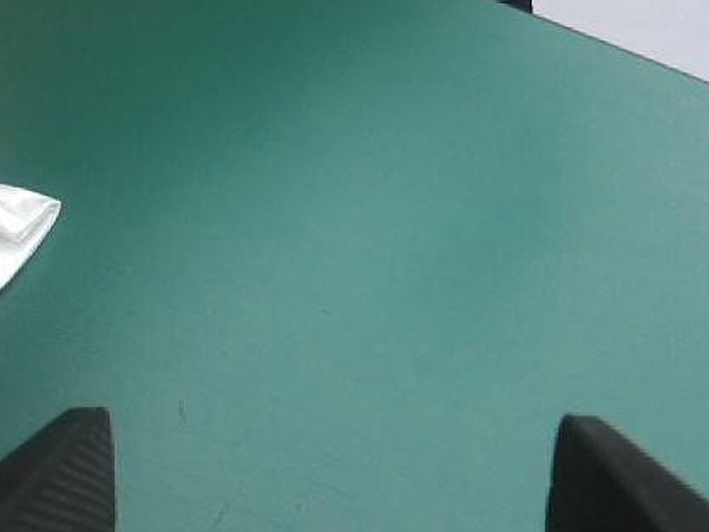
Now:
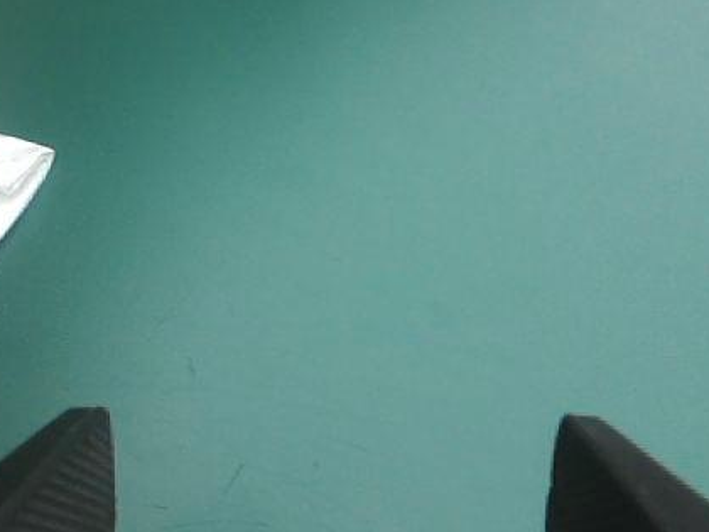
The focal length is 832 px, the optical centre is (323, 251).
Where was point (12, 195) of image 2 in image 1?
[21, 242]
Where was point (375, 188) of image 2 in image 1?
[361, 246]
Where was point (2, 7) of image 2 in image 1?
[18, 70]
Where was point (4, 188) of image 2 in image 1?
[13, 236]
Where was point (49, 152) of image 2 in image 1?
[57, 204]
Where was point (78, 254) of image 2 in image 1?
[78, 300]
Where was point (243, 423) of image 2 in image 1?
[229, 465]
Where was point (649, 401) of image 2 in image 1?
hidden
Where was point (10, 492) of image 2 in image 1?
on the gripper
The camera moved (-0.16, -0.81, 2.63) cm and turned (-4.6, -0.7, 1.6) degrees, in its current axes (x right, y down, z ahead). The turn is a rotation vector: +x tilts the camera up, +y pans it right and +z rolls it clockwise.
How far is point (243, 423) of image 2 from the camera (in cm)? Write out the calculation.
Same point in image 1: (229, 465)
Lens distortion: small
Corrected for the turn = (229, 465) rotated by (4.6, 0.7, -1.6) degrees = (246, 397)
Disparity in y = 397 - 423 = -26 px
Pixels from centre = 397 - 251 = 146 px
Depth = (focal length · move down - pixels from centre · move ahead) / disparity = (832 · (-0.81) - 146 · 2.63) / (-26) = (-673.92 - 383.98) / (-26) = -1057.9 / (-26) = 40.7 cm
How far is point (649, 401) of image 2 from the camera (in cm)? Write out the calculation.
Same point in image 1: hidden, so can't triangulate
Depth ≈ 44.0 cm
